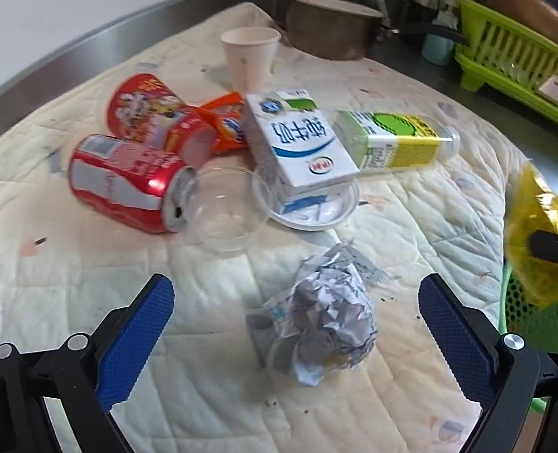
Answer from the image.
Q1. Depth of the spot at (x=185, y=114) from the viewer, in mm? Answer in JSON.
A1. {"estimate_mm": 259}

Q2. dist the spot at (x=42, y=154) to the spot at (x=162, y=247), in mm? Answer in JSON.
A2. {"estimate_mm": 205}

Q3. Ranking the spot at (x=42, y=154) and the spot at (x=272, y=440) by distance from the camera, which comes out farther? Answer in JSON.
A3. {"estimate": "spot at (x=42, y=154)"}

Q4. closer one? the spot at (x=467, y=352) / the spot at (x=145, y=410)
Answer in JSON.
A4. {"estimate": "spot at (x=467, y=352)"}

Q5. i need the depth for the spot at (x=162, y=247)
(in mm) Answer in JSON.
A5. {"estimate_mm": 246}

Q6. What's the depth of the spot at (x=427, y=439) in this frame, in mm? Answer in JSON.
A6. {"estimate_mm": 159}

